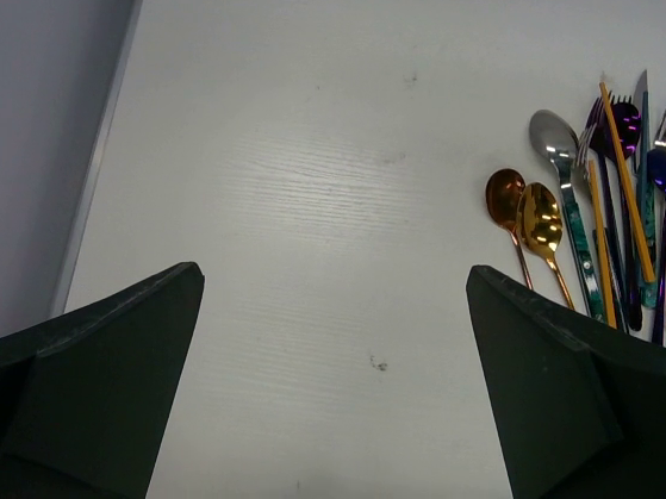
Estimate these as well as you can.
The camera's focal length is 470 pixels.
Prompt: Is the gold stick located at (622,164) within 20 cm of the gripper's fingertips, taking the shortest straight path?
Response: no

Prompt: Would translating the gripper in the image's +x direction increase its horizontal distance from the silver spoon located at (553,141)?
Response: no

